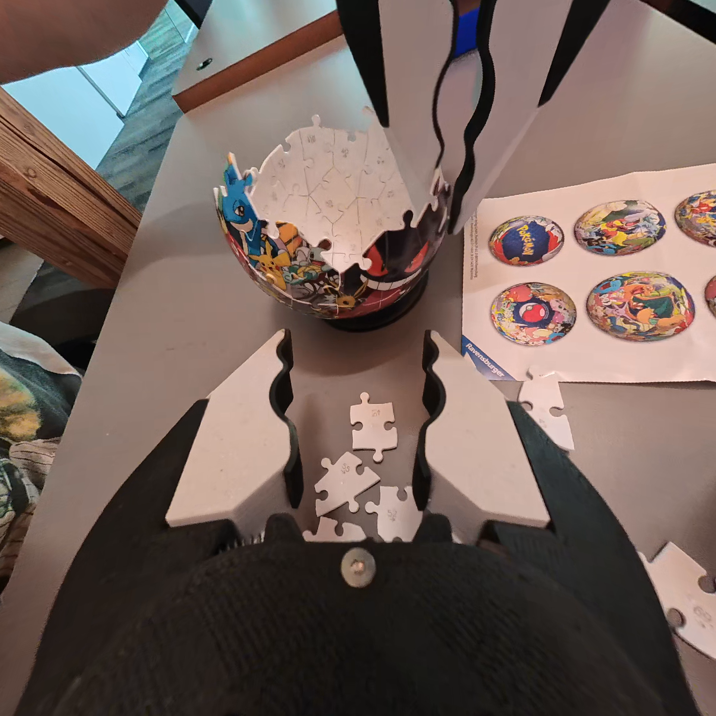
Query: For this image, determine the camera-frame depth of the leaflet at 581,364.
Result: Approximately 16.1 centimetres.
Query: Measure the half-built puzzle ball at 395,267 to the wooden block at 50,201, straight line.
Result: Approximately 82.5 centimetres.
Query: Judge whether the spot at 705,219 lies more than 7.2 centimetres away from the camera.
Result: Yes.
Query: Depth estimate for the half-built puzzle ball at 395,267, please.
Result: Approximately 14.1 centimetres.
